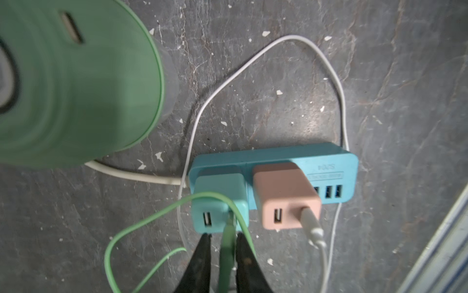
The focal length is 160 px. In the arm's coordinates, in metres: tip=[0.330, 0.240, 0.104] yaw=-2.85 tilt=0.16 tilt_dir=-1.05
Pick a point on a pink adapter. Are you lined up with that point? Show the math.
Pink adapter: at (283, 195)
Spot straight below the gripper: (227, 223)
Error right in the image ≈ 0.038 m
Error up in the image ≈ 0.014 m
Image right, in the arm's axes = (cos(yaw), sin(yaw)) = (cos(-2.85), sin(-2.85)) = (-0.958, -0.287)
Image up, in the arm's axes = (-sin(yaw), cos(yaw)) = (0.287, -0.958)
Move = error right × image right + error up × image up = 0.038 × (-0.958, -0.287) + 0.014 × (0.287, -0.958) = (-0.032, -0.024) m
Target = tip + move = (0.330, 0.240) + (-0.032, -0.024) = (0.298, 0.216) m
Length of the move = √((-0.032)² + (-0.024)²) = 0.040 m
Lined up (within 0.02 m)? 0.040 ≥ 0.02, so no
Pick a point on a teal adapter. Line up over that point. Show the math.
Teal adapter: at (218, 184)
Spot straight below the gripper: (227, 223)
Error right in the image ≈ -0.008 m
Error up in the image ≈ 0.012 m
Image right, in the arm's axes = (cos(yaw), sin(yaw)) = (cos(-2.85), sin(-2.85)) = (-0.958, -0.287)
Image up, in the arm's axes = (-sin(yaw), cos(yaw)) = (0.287, -0.958)
Move = error right × image right + error up × image up = -0.008 × (-0.958, -0.287) + 0.012 × (0.287, -0.958) = (0.011, -0.009) m
Target = tip + move = (0.330, 0.240) + (0.011, -0.009) = (0.341, 0.231) m
Length of the move = √(0.011² + (-0.009)²) = 0.014 m
Already lined up (within 0.02 m)? 0.014 < 0.02, so yes
